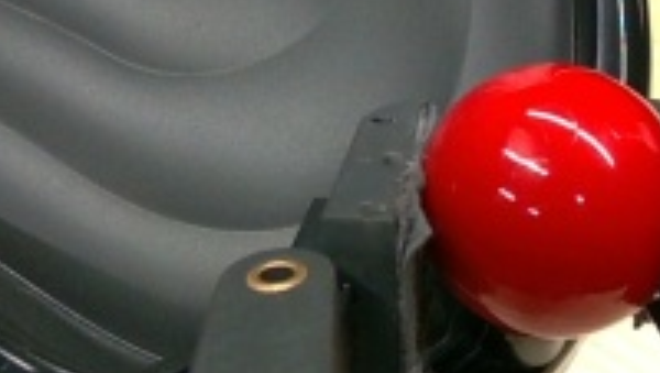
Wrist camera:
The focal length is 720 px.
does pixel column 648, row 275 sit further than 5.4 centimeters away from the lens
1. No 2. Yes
2
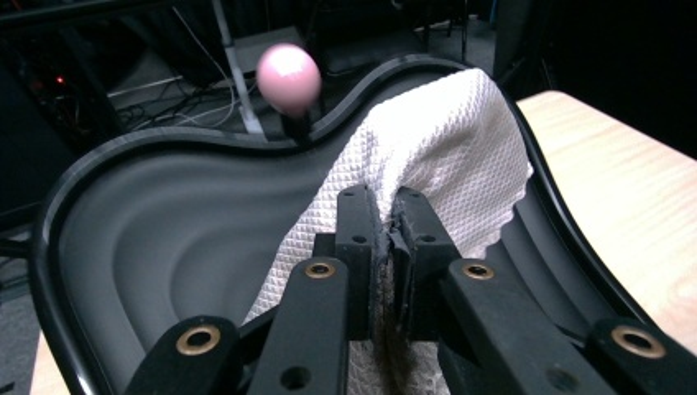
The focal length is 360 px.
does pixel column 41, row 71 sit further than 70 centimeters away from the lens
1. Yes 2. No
1
